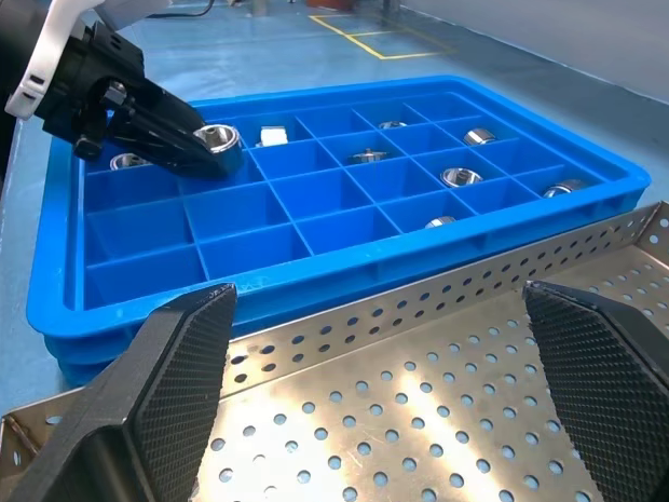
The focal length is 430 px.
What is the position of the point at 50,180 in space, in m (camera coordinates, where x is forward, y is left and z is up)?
(0.244, 0.165, 0.041)

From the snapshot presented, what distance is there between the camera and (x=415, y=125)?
384 mm

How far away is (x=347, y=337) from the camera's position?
227 millimetres

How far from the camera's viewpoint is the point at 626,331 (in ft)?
0.234

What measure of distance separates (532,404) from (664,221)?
19.0 centimetres

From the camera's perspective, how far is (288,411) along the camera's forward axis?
0.682ft

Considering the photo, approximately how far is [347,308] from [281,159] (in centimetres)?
17.7

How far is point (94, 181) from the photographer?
0.937ft

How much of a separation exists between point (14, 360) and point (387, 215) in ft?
0.751

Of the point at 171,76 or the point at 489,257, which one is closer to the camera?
the point at 489,257

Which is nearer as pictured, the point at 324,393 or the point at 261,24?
the point at 324,393

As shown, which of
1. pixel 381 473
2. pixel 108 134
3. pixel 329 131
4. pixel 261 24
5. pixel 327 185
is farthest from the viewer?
pixel 261 24

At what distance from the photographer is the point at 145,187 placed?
0.304 metres

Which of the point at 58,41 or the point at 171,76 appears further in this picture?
the point at 171,76

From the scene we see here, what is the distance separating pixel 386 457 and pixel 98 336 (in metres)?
0.136

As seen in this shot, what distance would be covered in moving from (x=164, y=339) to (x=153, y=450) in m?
0.017

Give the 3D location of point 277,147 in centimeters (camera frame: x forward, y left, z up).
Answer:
(34.0, 4.5, 8.3)

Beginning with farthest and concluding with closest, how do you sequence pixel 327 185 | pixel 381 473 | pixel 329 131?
pixel 329 131 > pixel 327 185 > pixel 381 473

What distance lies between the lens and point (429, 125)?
1.278 ft

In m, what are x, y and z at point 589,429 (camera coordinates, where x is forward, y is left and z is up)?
(0.078, -0.047, -0.033)

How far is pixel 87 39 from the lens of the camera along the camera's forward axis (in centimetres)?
22.1

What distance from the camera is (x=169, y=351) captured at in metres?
0.069

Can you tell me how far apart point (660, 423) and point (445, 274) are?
0.563 ft
